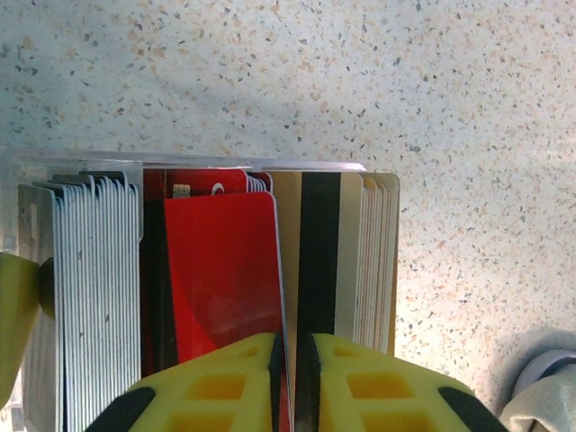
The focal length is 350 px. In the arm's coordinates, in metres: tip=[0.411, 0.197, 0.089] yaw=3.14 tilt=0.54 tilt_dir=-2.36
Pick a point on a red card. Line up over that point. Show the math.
Red card: pixel (222, 236)
Going straight down, the gripper lands at: (278, 333)
Offset right in the picture ≈ -0.015 m
Offset up in the picture ≈ 0.030 m
Picture right, in the arm's axes = (cos(yaw), sin(yaw)) = (cos(3.14), sin(3.14)) = (-1.000, 0.002)
Picture up, in the arm's axes = (-sin(yaw), cos(yaw)) = (-0.002, -1.000)
Move = offset right × picture right + offset up × picture up = -0.015 × (-1.000, 0.002) + 0.030 × (-0.002, -1.000) = (0.015, -0.030) m
Goal = tip + move = (0.411, 0.197) + (0.015, -0.030) = (0.426, 0.167) m
Distance to move = √(0.015² + (-0.030)²) = 0.034 m
Lined up before moving (within 0.02 m)? 0.034 ≥ 0.02, so no
